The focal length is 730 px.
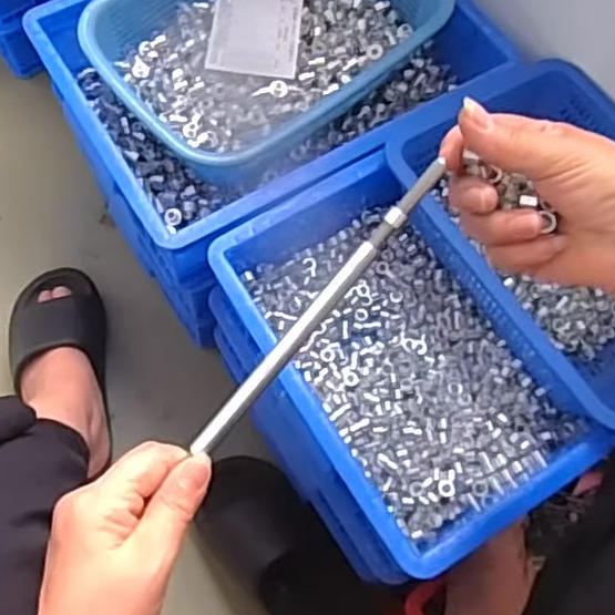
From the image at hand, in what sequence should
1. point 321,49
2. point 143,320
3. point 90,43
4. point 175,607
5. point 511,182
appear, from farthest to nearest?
point 143,320, point 175,607, point 321,49, point 90,43, point 511,182

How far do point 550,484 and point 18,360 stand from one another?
555 millimetres

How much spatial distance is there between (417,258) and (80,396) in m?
0.362

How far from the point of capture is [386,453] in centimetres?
63.4

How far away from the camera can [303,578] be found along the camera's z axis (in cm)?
78.9

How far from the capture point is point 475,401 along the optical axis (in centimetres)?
66.4

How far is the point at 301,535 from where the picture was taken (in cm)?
79.2

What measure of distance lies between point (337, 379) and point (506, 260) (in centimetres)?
31.1

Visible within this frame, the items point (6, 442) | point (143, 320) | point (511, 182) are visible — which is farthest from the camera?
point (143, 320)

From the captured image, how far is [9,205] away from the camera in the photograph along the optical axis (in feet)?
3.146

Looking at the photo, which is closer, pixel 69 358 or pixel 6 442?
pixel 6 442

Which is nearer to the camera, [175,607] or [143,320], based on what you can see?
[175,607]

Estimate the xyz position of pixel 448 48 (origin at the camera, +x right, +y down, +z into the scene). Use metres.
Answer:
(0.154, -0.285, 0.782)

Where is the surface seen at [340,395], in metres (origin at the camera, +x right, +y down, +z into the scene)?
(0.028, 0.075, 0.661)

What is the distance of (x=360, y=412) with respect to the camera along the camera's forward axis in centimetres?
65.4

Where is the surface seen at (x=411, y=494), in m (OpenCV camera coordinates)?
(0.082, 0.148, 0.617)

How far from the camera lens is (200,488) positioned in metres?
0.395

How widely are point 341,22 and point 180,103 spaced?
20.0 centimetres

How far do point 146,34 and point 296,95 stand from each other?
184 mm

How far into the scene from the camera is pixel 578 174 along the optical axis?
35.6 centimetres

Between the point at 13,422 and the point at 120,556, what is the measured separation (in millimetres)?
224

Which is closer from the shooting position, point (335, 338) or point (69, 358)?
point (335, 338)

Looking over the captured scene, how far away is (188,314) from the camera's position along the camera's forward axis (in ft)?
2.692
